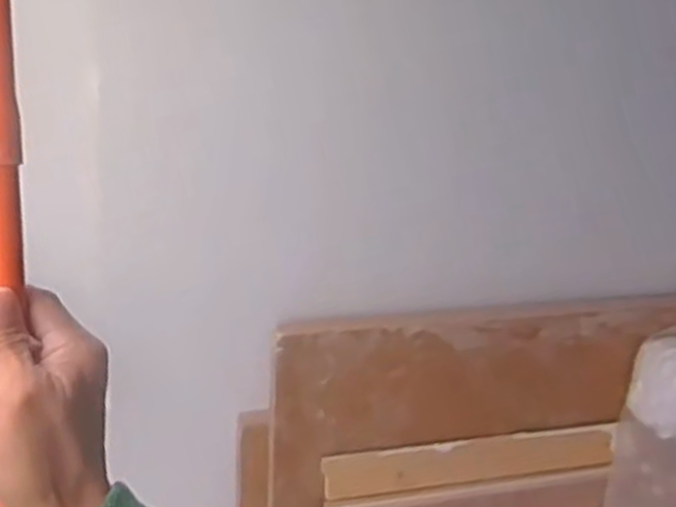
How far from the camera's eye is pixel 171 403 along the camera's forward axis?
61.28 inches

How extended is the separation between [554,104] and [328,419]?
2.450ft

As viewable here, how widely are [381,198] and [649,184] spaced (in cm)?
54.8

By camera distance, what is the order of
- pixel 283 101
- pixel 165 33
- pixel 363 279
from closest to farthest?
pixel 165 33, pixel 283 101, pixel 363 279

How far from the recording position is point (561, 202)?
5.264ft

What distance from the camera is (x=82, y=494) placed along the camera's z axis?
40.6 cm

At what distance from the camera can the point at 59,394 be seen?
40.4cm

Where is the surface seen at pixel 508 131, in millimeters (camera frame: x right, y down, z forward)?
(336, -243, 1572)

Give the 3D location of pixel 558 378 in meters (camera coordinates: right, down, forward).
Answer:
(0.431, 0.239, 1.606)

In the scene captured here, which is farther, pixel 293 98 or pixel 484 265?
pixel 484 265

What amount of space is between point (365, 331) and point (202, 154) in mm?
442

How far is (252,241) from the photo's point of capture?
1.537 metres

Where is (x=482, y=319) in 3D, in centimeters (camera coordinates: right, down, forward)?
(27.3, 12.1, 154.6)

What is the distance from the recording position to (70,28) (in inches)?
49.44

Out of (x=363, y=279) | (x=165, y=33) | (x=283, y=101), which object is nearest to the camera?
(x=165, y=33)

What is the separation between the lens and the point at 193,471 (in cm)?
158.1

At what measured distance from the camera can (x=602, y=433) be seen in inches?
66.40

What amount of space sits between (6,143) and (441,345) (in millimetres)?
1201

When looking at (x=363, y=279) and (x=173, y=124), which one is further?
(x=363, y=279)

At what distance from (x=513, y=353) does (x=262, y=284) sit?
499 mm

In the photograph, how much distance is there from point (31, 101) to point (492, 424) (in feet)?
3.425

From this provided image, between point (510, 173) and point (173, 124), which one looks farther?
point (510, 173)

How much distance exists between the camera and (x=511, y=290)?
1.649 meters
